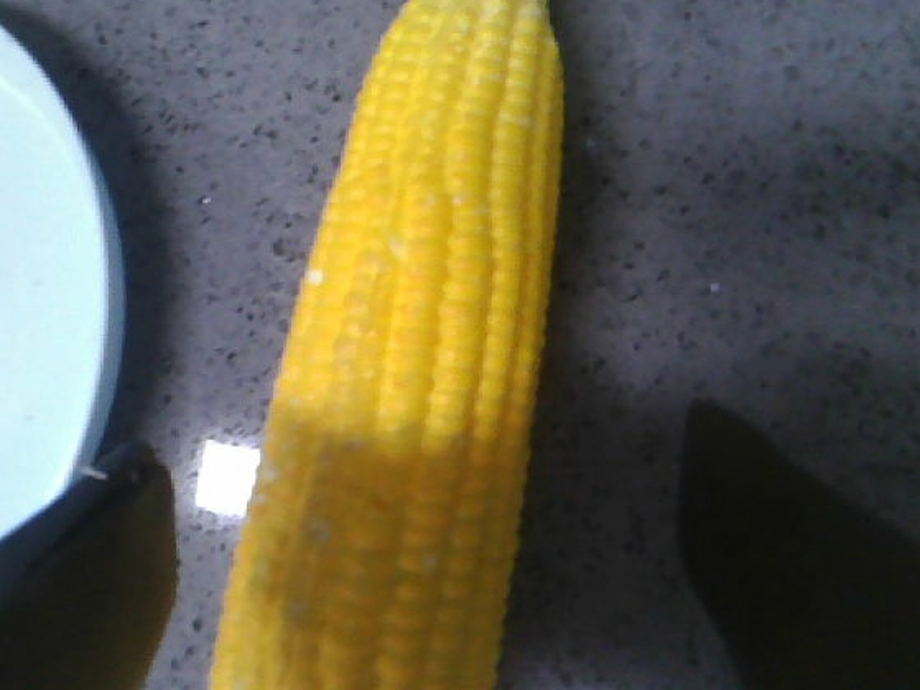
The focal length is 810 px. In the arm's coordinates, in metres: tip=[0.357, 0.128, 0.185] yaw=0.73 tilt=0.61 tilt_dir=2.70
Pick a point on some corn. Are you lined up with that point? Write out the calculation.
Corn: at (372, 573)
Where the gripper would land if lowered vertically: (471, 489)
Error right in the picture ≈ -0.016 m
Error up in the picture ≈ -0.013 m
Picture right, in the arm's axes = (cos(yaw), sin(yaw)) = (cos(0.73), sin(0.73)) = (0.745, 0.667)
Picture up, in the arm's axes = (-sin(yaw), cos(yaw)) = (-0.667, 0.745)
Move = error right · picture right + error up · picture up = -0.016 · (0.745, 0.667) + (-0.013) · (-0.667, 0.745) = (-0.003, -0.020) m
New position = tip + move = (0.357, 0.128) + (-0.003, -0.020) = (0.354, 0.108) m
Length of the move = √((-0.003)² + (-0.020)²) = 0.02022 m
Lined up (within 0.02 m)? 0.02022 ≥ 0.02, so no
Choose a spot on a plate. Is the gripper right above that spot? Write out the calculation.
Plate: at (5, 237)
Where the gripper would land if lowered vertically: (471, 489)
Error right in the picture ≈ -0.130 m
Error up in the picture ≈ 0.062 m
Picture right, in the arm's axes = (cos(yaw), sin(yaw)) = (cos(0.73), sin(0.73)) = (0.745, 0.667)
Picture up, in the arm's axes = (-sin(yaw), cos(yaw)) = (-0.667, 0.745)
Move = error right · picture right + error up · picture up = -0.130 · (0.745, 0.667) + 0.062 · (-0.667, 0.745) = (-0.138, -0.041) m
New position = tip + move = (0.357, 0.128) + (-0.138, -0.041) = (0.219, 0.087) m
Length of the move = √((-0.138)² + (-0.041)²) = 0.144 m
Lined up (within 0.02 m)? 0.144 ≥ 0.02, so no
